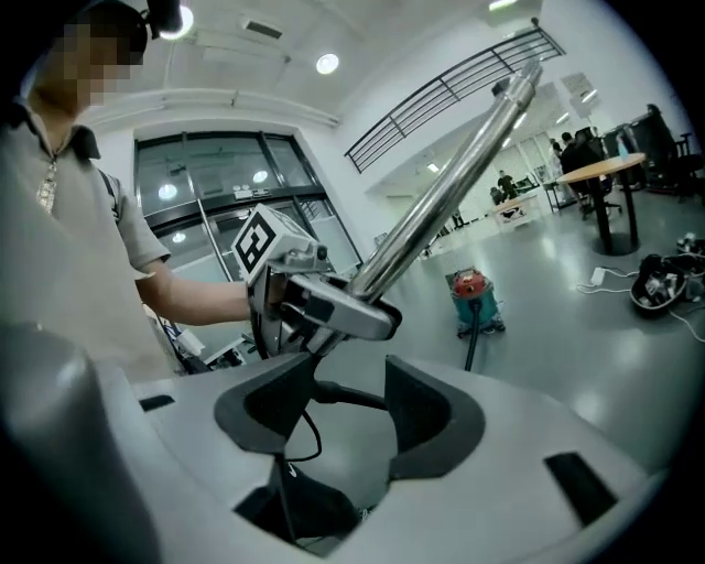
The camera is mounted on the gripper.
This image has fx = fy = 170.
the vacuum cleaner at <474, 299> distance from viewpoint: 1.02 meters
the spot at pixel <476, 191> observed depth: 6.49 meters
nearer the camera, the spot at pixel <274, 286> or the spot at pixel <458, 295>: the spot at pixel <274, 286>
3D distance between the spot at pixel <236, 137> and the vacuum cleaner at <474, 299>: 4.93 meters
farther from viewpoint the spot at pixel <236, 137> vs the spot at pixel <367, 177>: the spot at pixel <367, 177>
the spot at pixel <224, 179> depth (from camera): 2.37 meters
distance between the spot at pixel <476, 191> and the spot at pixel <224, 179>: 9.83 meters
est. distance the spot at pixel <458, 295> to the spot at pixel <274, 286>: 1.33 meters
